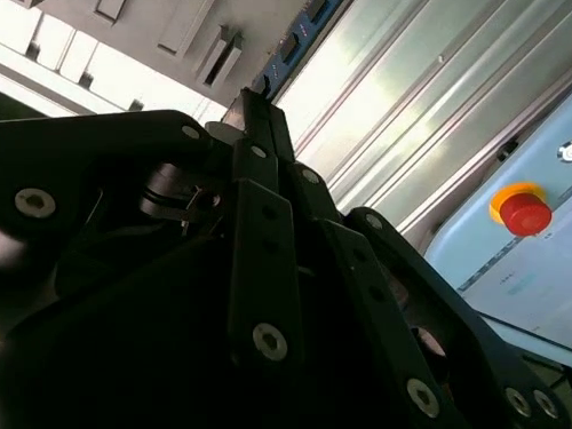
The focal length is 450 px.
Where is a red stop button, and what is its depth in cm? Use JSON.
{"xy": [526, 215], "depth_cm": 30.0}
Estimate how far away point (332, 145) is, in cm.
33.9
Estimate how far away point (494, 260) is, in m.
0.351
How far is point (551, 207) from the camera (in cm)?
32.1
